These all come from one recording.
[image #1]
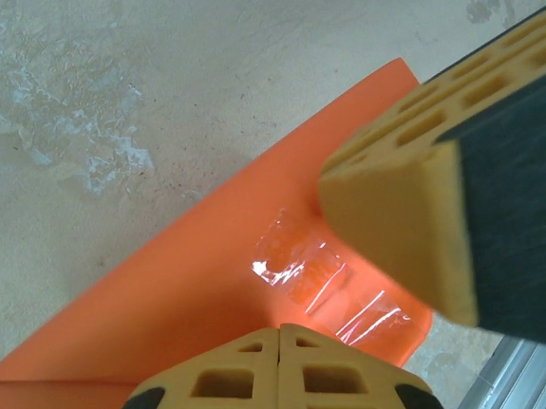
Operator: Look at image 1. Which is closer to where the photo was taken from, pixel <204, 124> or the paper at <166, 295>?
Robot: the paper at <166, 295>
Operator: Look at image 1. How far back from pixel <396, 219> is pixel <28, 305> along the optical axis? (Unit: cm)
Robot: 13.6 cm
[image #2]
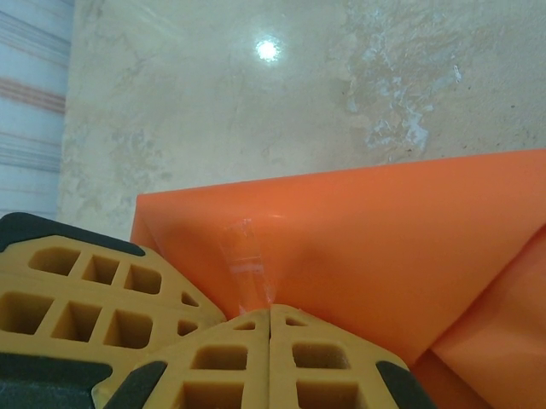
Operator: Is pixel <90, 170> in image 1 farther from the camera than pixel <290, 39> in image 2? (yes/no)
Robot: no
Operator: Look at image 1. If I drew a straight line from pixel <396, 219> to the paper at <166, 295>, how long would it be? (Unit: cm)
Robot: 5.3 cm
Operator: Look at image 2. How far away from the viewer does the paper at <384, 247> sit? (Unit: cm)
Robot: 7.3 cm
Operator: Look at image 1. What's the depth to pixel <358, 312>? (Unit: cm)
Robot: 10.3 cm
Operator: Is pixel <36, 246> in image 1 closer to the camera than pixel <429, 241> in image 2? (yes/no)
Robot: no
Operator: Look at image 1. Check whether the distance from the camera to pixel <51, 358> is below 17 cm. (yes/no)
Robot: yes
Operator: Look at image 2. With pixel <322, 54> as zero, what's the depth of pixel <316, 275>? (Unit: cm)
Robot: -18.9 cm
